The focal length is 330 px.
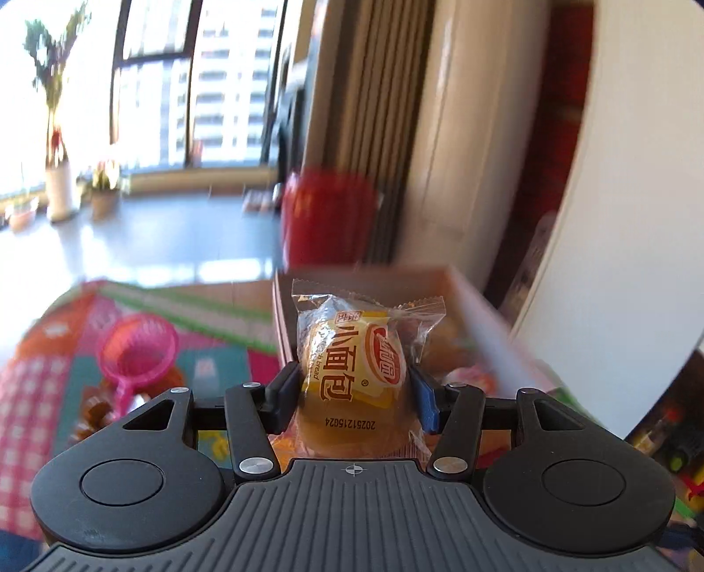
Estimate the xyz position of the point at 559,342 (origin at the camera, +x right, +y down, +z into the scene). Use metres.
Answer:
(0.503, 0.129, 0.687)

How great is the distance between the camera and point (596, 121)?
1.634 feet

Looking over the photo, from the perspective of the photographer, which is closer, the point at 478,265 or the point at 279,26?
the point at 478,265

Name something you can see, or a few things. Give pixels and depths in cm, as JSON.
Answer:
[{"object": "open cardboard box", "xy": [479, 303], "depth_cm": 31.3}, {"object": "wrapped yellow bread bun", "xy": [359, 374], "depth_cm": 11.7}]

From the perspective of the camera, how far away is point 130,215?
1859 mm

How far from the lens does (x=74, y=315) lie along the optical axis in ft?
0.935

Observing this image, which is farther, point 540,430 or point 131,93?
point 131,93

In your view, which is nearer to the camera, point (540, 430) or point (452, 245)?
point (540, 430)

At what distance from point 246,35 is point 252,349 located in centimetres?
271.3

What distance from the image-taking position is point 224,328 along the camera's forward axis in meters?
0.328

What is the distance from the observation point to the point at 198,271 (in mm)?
1450

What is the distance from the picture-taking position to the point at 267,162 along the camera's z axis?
2.432 metres

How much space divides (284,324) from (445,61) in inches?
32.81

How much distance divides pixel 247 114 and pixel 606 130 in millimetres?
2551

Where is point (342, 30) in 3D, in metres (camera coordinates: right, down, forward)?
(-0.031, -0.762, 0.747)

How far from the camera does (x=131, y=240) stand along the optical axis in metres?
1.592

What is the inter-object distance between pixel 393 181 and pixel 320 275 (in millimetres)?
762

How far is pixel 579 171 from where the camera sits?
1.891 feet
